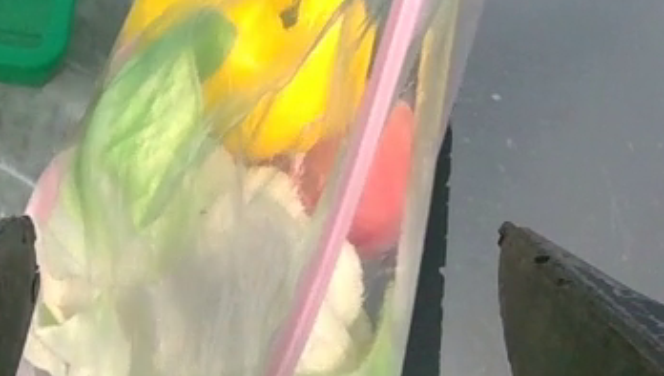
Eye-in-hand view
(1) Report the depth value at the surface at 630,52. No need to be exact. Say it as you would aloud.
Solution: Twenty-four inches.
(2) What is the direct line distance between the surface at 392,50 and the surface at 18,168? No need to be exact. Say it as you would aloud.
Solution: Sixteen inches.
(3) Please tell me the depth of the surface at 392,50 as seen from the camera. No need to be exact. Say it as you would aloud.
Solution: Four inches.
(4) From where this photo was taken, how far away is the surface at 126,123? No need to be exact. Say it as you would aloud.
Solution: Eight inches.
